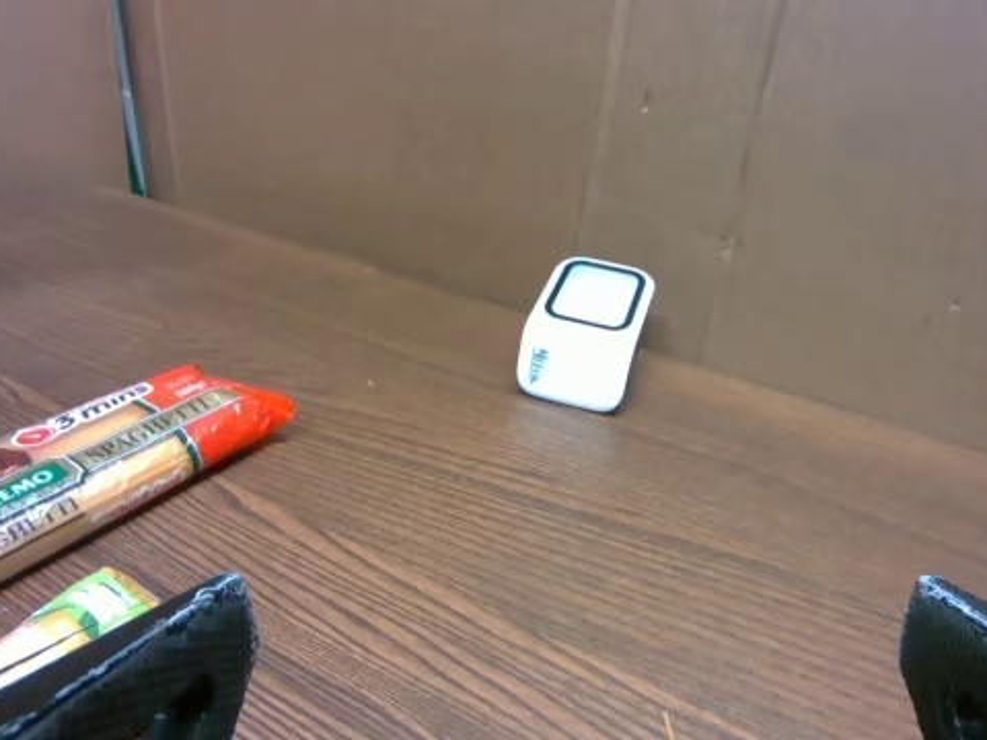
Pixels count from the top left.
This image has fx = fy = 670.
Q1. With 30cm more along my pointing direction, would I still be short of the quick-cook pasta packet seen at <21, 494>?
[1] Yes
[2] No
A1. 2

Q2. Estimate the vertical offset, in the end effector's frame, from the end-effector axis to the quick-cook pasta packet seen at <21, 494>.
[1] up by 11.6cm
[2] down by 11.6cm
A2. 2

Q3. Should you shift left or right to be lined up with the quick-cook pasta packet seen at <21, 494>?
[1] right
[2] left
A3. 2

